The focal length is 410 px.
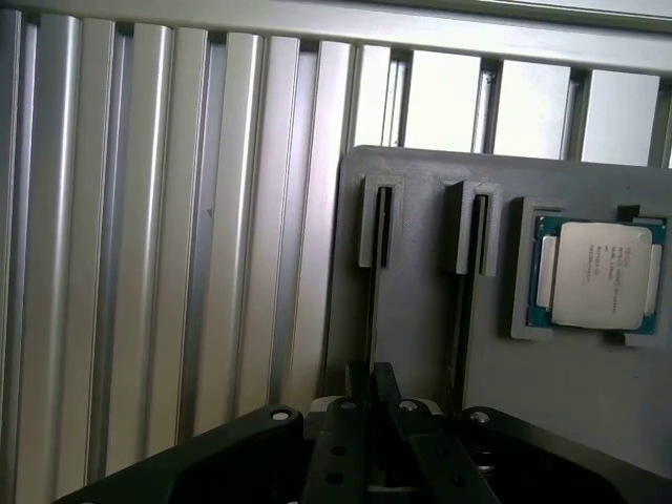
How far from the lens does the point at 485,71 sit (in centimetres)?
18.3

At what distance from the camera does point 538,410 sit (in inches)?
7.06

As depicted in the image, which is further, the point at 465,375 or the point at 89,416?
the point at 89,416

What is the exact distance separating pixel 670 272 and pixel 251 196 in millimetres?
178

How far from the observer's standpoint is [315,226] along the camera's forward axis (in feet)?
0.597

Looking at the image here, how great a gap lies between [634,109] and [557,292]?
0.302ft

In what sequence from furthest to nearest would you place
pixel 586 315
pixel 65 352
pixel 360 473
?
1. pixel 65 352
2. pixel 586 315
3. pixel 360 473

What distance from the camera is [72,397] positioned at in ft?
0.607

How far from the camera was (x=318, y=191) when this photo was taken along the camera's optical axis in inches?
7.14

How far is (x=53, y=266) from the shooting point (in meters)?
0.183

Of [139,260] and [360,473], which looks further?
[139,260]

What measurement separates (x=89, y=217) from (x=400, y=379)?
0.507ft

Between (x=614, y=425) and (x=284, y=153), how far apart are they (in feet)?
0.619

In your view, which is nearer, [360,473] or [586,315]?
[360,473]

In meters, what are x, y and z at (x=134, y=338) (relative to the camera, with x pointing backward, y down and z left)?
(-0.184, 0.037, 0.090)

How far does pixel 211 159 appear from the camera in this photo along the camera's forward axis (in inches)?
7.23

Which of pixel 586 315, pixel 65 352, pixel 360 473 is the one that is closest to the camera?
pixel 360 473

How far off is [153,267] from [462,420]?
14.4 cm

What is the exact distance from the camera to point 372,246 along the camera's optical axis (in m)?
0.157

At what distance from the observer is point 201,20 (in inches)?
6.99

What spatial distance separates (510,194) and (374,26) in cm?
9.4

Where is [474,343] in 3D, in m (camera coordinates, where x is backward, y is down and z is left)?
(-0.177, 0.037, -0.060)

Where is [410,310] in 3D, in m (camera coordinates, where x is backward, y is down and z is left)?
(-0.177, 0.023, -0.032)
